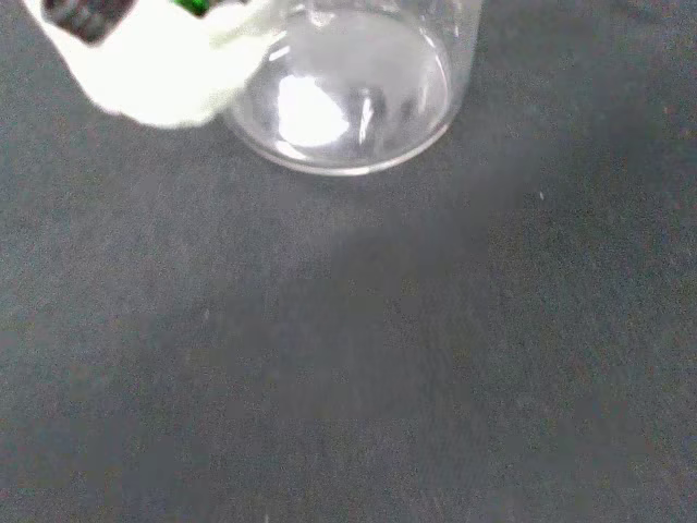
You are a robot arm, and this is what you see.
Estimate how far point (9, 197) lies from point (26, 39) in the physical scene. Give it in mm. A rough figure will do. 56 mm
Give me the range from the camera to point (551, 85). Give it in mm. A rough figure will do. 176 mm
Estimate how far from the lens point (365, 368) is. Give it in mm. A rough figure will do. 136 mm
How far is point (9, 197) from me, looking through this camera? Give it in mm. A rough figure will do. 160 mm
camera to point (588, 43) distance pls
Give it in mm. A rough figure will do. 185 mm
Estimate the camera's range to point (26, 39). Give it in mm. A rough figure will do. 188 mm
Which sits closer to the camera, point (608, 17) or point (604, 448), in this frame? point (604, 448)
